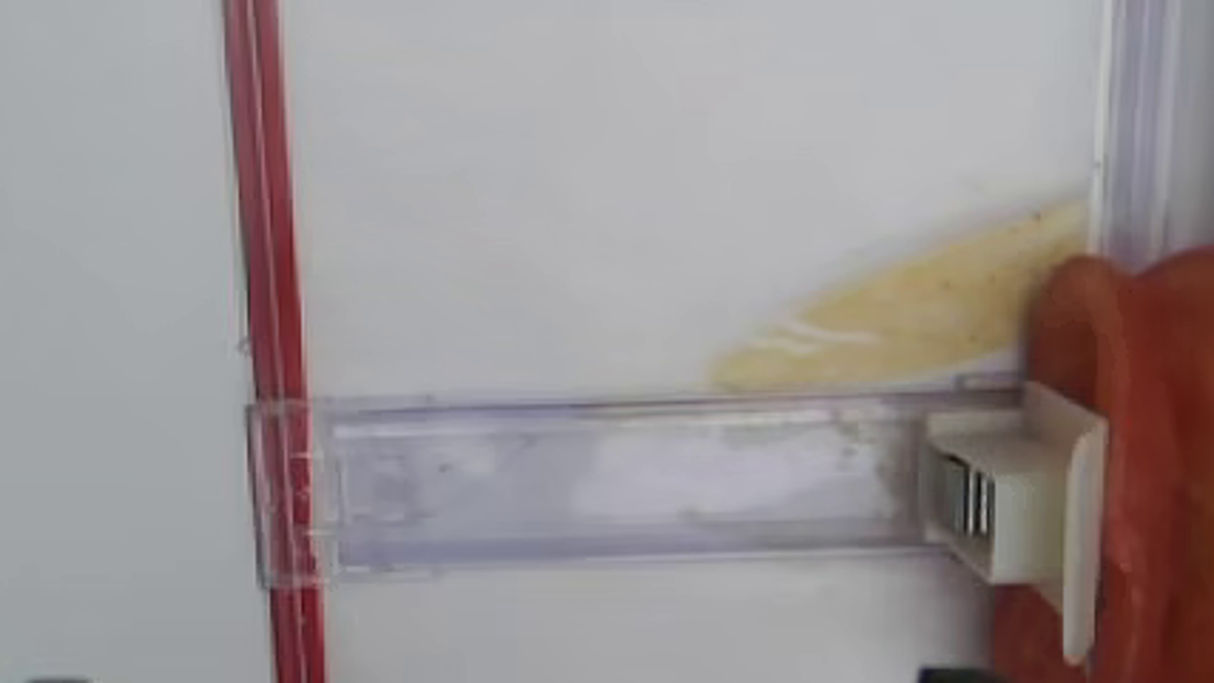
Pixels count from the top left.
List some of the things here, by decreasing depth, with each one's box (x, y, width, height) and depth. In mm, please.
- clear plastic strip: [253, 387, 765, 199], 285 mm
- white plastic clip: [918, 384, 191, 282], 237 mm

